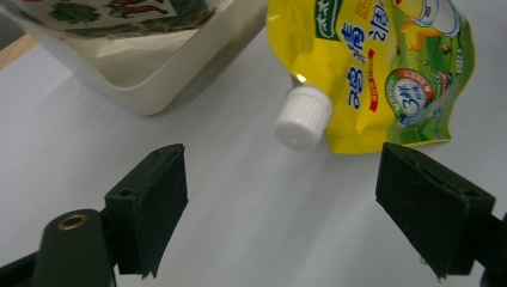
**Question:** Let me know the depth of the cap. Give it in cm.
**Answer:** 10.1 centimeters

**Question:** Do you know how wide the cap is in cm?
**Answer:** 2.0 centimeters

